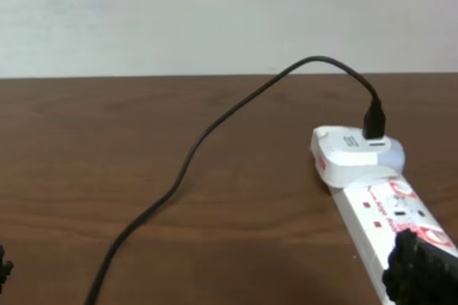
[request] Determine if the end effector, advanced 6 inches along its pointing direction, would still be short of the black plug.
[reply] yes
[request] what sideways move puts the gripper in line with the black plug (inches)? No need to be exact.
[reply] 6 inches to the right, roughly.
